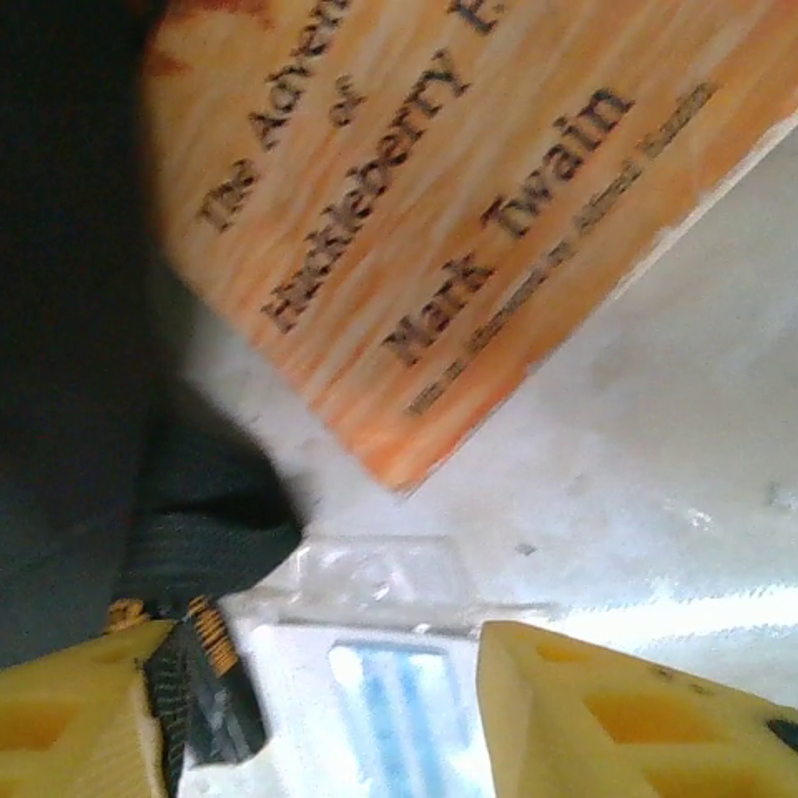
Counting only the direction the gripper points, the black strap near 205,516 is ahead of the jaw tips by 0.070 meters.
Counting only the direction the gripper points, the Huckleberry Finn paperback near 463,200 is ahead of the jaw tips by 0.041 meters.
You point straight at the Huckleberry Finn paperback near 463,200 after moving 0.021 meters right and 0.056 meters up.
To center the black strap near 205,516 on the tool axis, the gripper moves 0.032 meters left and 0.026 meters down.
